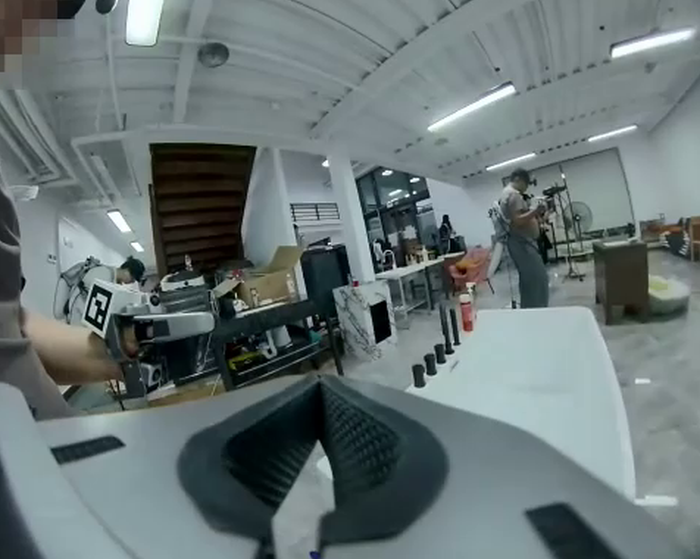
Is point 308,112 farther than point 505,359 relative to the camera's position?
Yes

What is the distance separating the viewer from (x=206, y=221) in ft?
9.075

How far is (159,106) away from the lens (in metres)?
1.263

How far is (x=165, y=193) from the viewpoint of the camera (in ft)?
6.781

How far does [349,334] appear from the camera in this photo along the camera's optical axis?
2504mm

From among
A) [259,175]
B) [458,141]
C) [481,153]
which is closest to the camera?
[259,175]

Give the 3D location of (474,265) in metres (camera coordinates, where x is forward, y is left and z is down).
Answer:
(3.711, -2.183, -0.224)

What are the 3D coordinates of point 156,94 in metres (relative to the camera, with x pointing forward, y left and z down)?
(1.123, 1.643, -1.624)

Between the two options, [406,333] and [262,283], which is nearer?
[262,283]

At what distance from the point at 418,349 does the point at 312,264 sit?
1574 mm

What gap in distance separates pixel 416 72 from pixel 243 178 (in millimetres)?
2527

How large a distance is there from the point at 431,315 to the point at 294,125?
130.27 inches

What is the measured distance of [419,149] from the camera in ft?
12.366

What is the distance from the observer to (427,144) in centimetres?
363.7

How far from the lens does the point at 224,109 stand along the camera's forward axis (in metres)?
1.679

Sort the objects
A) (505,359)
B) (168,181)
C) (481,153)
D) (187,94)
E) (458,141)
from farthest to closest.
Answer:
1. (481,153)
2. (458,141)
3. (168,181)
4. (187,94)
5. (505,359)

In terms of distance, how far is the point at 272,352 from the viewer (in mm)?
1919

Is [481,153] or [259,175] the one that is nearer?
[259,175]

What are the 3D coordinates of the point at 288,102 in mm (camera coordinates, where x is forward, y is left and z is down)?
(1904, 603, -1901)

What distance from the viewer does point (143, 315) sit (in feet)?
0.633

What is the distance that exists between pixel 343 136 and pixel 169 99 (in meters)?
2.291

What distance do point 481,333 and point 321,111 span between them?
2.714 metres

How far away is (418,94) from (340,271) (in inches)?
99.00
